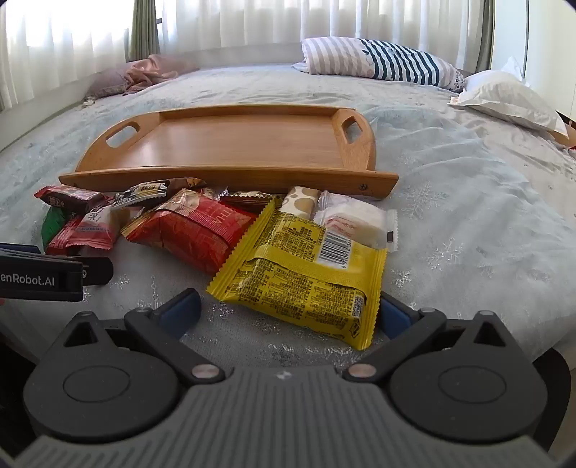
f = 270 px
Would tapping the big red pack at <194, 227> from the left move it closer to the middle of the image?
Answer:
yes
Cutting a strip off one side of this photo to lose the big red pack at <194, 227> but keep the yellow pack at <306, 270>, which side should I cut, right or left?
Answer:
left
